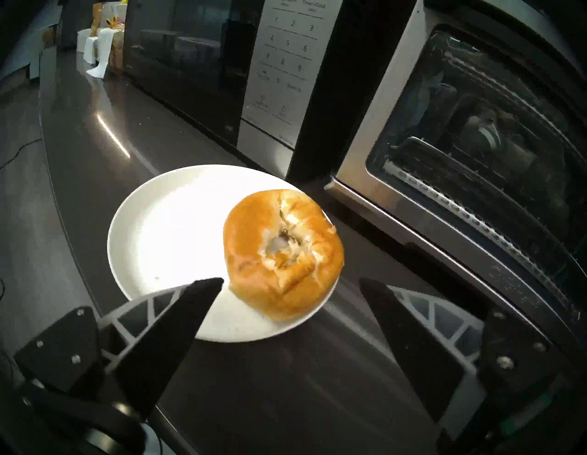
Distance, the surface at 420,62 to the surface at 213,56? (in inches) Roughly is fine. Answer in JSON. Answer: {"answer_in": 9}
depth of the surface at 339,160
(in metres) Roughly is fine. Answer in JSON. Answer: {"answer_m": 0.22}
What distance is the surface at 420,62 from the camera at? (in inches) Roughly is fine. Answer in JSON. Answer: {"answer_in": 6}
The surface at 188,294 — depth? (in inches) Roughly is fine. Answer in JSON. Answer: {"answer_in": 3}
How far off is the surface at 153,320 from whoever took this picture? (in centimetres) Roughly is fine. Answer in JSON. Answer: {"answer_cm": 7}
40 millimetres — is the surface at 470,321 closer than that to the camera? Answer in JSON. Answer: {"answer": false}
